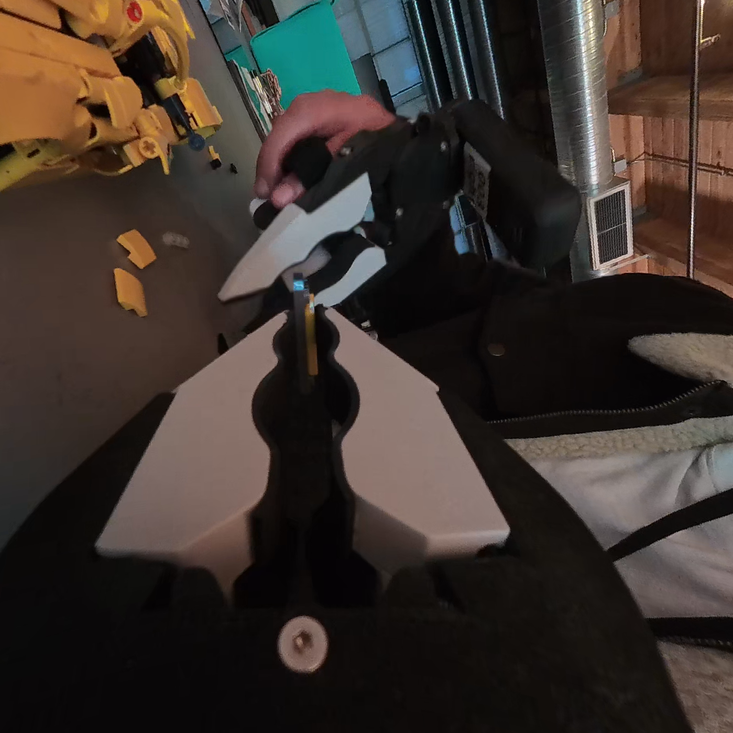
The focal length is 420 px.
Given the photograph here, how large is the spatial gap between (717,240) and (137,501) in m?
4.864

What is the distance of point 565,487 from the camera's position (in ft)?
1.136

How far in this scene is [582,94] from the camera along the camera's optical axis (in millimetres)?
3301

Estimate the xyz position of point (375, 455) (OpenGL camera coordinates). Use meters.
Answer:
(0.001, -0.017, -0.081)

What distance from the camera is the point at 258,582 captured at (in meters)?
0.165

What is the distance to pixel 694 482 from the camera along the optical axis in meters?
0.327

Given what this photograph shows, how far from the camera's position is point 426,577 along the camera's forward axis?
0.062m

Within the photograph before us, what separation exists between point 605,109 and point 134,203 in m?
4.182

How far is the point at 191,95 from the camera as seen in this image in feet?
0.666

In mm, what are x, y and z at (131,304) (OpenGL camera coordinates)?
(-98, 26, -162)

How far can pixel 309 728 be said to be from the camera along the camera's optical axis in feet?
0.145

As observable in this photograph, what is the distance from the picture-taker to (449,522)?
71 millimetres

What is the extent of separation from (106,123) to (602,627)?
0.560ft

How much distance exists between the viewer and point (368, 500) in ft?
0.237

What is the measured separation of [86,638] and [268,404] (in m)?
0.052

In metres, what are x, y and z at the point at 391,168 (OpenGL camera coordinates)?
(0.011, 0.107, -0.227)
